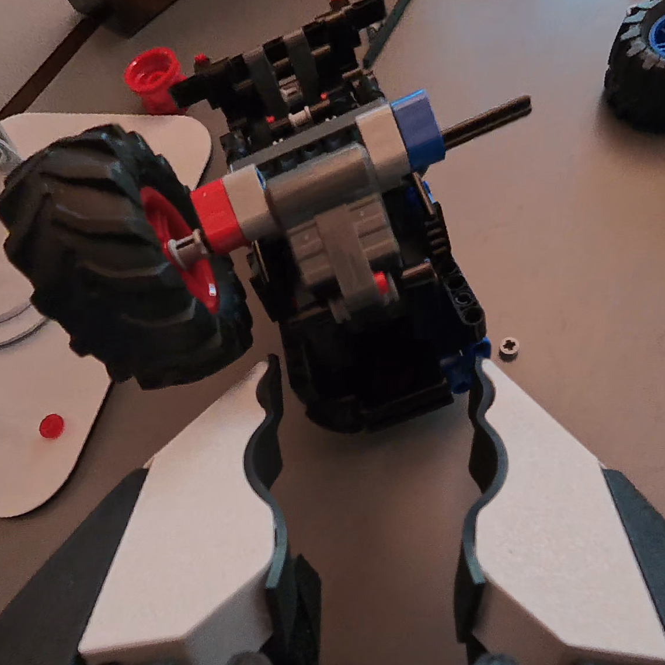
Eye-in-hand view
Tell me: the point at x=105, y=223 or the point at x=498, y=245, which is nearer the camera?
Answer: The point at x=105, y=223
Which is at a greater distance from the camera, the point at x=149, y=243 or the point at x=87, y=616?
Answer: The point at x=149, y=243
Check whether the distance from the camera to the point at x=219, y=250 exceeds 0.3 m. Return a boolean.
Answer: False
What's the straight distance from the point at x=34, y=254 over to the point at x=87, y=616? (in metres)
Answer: About 0.074 m
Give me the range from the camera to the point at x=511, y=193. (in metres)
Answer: About 0.217 m
